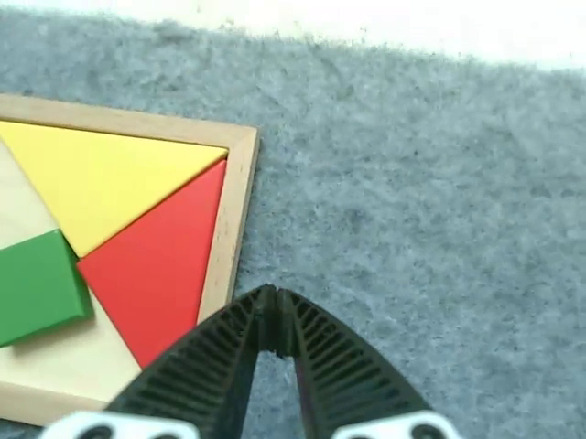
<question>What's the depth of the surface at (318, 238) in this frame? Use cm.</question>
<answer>16.0</answer>
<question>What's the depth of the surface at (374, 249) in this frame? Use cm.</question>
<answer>15.8</answer>
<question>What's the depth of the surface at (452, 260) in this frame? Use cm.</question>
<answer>15.6</answer>
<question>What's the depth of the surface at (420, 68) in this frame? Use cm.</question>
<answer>16.7</answer>
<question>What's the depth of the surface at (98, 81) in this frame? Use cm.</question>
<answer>17.4</answer>
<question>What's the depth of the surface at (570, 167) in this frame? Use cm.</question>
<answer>15.9</answer>
